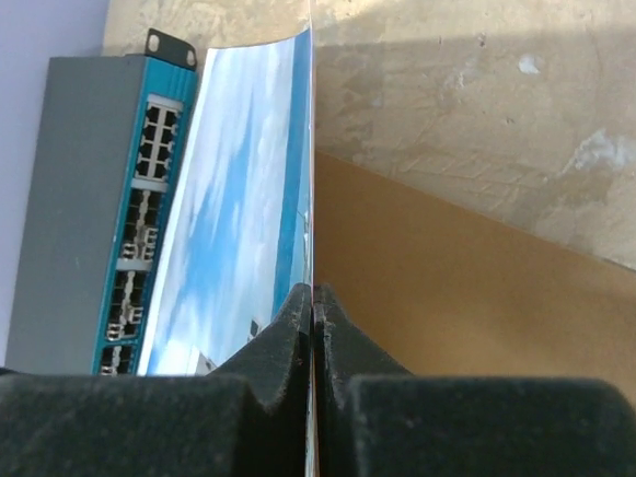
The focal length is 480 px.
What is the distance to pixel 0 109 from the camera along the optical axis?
1.810 feet

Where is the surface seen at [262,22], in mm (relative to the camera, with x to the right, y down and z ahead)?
(-37, -144, 318)

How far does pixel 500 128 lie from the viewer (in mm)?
191

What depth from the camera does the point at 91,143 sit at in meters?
0.423

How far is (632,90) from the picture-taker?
0.519 ft

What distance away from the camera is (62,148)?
487 mm

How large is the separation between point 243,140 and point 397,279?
0.153 m

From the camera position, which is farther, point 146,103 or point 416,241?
point 146,103

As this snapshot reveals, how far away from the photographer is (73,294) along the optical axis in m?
0.427

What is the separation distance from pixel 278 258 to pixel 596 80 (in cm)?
17.6

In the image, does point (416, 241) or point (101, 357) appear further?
point (101, 357)

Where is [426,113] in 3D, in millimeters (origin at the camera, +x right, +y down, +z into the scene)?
(49, -57, 217)

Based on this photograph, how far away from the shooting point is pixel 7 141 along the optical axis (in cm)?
56.3

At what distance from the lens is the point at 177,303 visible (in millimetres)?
363

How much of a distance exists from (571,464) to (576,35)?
18.5cm

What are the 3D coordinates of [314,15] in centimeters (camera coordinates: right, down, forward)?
(-0.2, -13.1, 28.0)

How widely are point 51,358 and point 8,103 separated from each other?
30.9 centimetres

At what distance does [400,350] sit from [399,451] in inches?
7.51

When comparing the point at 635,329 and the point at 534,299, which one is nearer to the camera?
the point at 635,329

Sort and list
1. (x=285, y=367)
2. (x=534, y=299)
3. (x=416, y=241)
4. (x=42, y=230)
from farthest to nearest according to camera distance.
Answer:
(x=42, y=230) > (x=416, y=241) > (x=534, y=299) > (x=285, y=367)

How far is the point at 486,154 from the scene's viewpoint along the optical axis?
0.635 ft

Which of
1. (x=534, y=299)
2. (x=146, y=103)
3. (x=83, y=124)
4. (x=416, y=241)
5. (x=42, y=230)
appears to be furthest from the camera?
(x=42, y=230)

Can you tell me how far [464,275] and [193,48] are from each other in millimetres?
291
